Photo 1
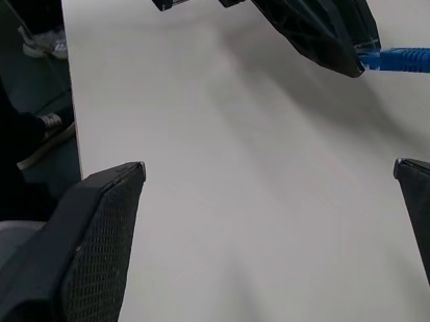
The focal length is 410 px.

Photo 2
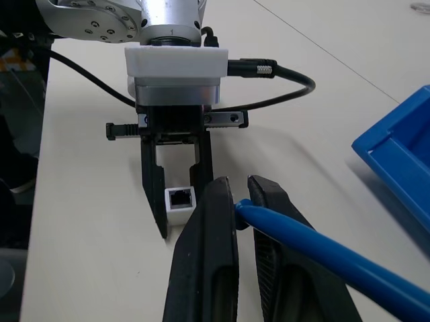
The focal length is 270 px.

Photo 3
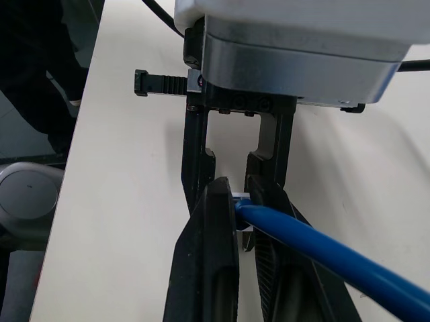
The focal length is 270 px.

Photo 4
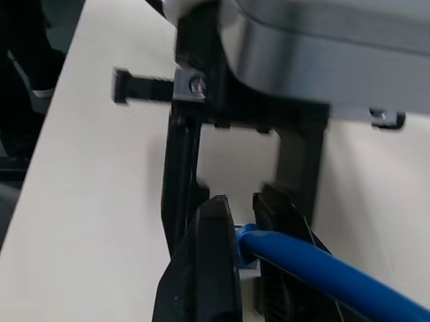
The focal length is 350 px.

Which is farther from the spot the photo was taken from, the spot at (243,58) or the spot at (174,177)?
The spot at (174,177)
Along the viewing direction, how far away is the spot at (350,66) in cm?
Approximately 6.5 centimeters
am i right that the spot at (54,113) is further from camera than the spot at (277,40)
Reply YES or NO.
YES
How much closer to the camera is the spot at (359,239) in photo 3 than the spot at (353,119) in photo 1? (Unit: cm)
5.2 centimeters
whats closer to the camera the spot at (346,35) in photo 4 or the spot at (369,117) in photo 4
The spot at (346,35) in photo 4
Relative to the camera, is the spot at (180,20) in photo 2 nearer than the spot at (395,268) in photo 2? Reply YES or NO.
YES
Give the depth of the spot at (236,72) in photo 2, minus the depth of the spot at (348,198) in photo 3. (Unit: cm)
-2.5 centimeters
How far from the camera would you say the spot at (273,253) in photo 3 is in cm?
Approximately 6.3 centimeters
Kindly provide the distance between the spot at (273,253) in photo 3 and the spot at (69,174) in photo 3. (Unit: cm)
Approximately 15.8 centimeters
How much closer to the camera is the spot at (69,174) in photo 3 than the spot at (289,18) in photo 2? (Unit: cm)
28.9 centimeters
